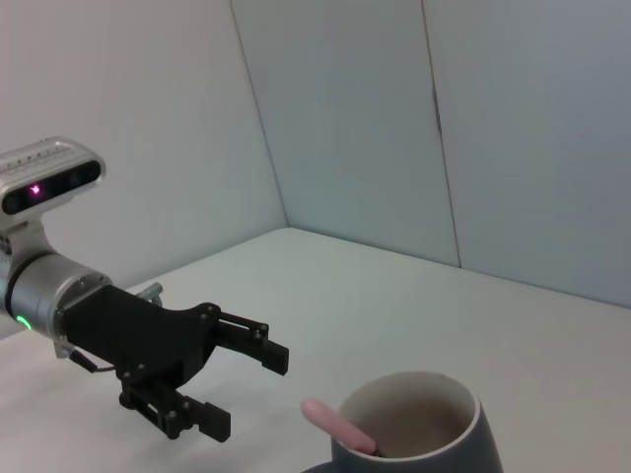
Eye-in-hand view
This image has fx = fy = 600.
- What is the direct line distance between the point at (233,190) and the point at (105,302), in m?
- The real-world distance between the point at (233,190) and the point at (105,302) is approximately 0.536 metres.
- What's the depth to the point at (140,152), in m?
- Looking through the camera, the point at (140,152) is about 0.850 metres away.
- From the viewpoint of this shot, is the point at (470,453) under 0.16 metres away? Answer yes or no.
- No.
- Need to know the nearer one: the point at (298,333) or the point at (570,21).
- Comparing the point at (298,333) and the point at (570,21), the smaller distance from the camera belongs to the point at (570,21).
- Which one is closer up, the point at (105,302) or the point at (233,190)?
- The nearer to the camera, of the point at (105,302) and the point at (233,190), is the point at (105,302).
